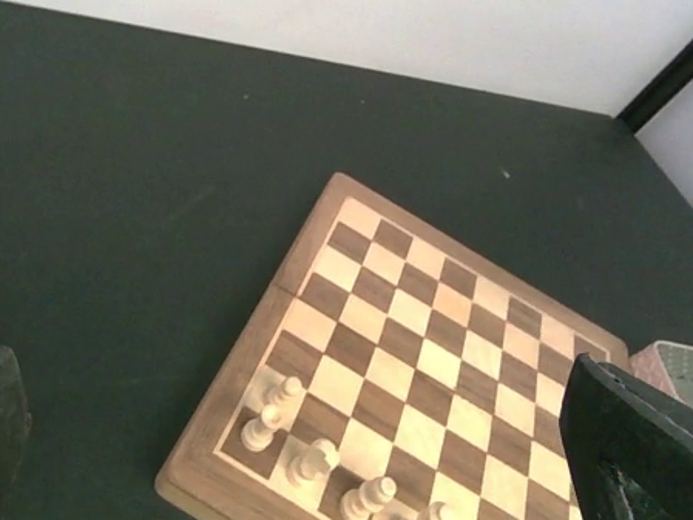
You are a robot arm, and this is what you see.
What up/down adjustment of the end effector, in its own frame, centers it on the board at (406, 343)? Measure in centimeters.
20.4 centimeters down.

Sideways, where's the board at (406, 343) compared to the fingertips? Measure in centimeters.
7.3 centimeters to the right.

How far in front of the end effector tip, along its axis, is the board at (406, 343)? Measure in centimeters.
Roughly 25.5 centimeters.

